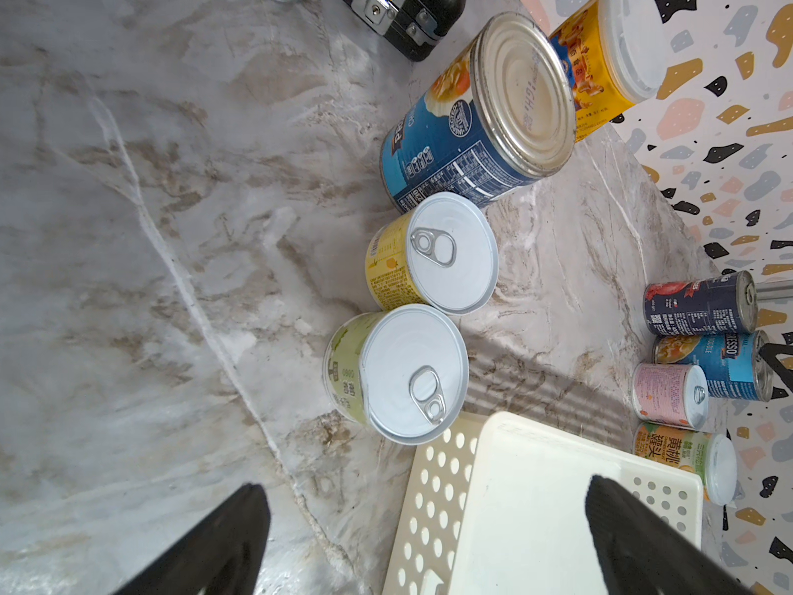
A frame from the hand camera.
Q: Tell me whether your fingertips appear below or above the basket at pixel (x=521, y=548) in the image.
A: above
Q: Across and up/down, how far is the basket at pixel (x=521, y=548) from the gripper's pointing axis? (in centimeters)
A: right 8.7 / down 23.8
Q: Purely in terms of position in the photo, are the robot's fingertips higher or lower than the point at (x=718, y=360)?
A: lower
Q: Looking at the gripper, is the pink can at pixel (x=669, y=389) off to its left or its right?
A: right
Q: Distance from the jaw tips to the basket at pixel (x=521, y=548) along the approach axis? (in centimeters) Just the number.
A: 12.1
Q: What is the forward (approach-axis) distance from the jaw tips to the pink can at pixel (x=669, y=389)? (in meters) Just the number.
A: 0.265
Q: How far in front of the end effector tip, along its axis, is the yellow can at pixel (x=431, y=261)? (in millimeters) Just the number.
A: 133
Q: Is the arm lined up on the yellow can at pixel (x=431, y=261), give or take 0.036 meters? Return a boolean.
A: true
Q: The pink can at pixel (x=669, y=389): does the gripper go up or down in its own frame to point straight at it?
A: down
